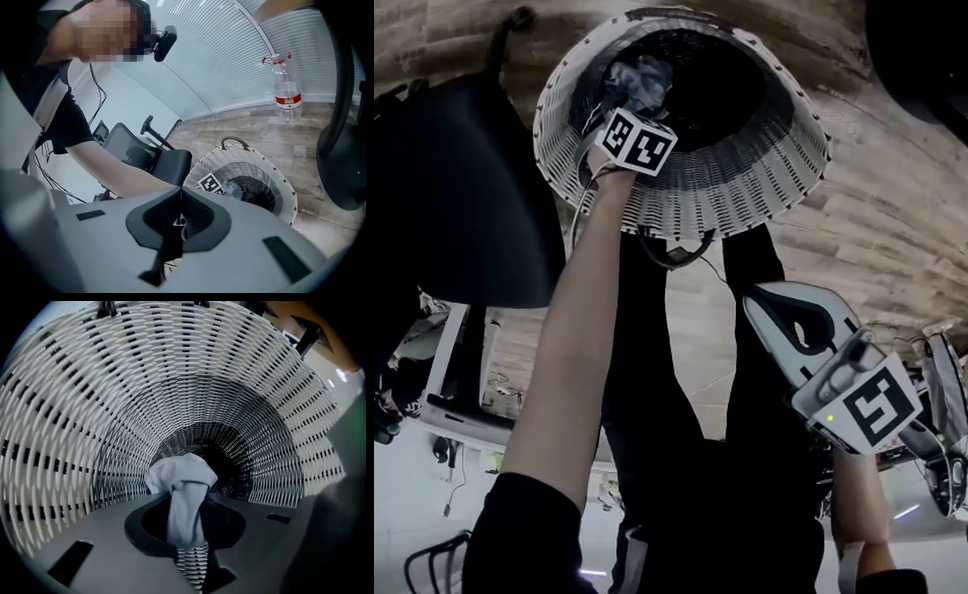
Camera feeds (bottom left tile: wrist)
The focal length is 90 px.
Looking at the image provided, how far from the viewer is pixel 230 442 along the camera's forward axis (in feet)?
1.059

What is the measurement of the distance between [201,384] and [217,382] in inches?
1.38

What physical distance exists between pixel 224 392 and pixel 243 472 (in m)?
0.277

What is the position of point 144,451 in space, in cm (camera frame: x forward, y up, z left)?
(18.4, -0.7, 8.6)

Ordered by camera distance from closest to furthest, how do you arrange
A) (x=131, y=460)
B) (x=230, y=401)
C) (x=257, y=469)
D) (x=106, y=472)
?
(x=106, y=472) < (x=131, y=460) < (x=230, y=401) < (x=257, y=469)

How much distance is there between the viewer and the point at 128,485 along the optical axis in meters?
0.144

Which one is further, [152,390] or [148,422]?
[148,422]

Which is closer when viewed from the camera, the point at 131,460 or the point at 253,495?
the point at 131,460

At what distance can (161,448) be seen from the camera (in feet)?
0.770

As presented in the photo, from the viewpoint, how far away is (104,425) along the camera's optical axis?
0.265ft

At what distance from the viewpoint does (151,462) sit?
0.217 meters

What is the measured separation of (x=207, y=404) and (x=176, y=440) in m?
0.140

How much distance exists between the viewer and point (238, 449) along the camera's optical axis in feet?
1.000

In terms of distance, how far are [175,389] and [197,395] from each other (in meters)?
0.059

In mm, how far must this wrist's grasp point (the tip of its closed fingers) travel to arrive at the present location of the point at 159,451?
151

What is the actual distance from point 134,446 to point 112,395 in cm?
9.4

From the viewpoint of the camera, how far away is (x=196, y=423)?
0.257 m

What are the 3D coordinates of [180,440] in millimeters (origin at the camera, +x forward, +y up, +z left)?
(288, 28, 8)

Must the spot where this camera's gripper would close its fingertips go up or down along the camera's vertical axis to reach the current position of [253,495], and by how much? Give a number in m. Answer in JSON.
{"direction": "down", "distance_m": 0.086}

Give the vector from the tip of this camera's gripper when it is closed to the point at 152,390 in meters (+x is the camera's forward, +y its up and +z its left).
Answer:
(0.016, 0.152, 0.059)

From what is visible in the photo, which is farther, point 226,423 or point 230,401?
point 226,423

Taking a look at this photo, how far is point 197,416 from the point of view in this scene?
0.236 meters

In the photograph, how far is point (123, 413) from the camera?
103 millimetres

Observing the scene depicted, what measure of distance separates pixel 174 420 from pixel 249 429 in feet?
0.777

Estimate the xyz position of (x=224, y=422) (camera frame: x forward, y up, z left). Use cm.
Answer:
(26.2, 8.8, -13.6)

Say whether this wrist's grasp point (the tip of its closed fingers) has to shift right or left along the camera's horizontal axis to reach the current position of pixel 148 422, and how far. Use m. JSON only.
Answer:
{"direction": "left", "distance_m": 0.076}

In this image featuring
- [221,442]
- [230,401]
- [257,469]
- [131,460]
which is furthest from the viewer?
[221,442]
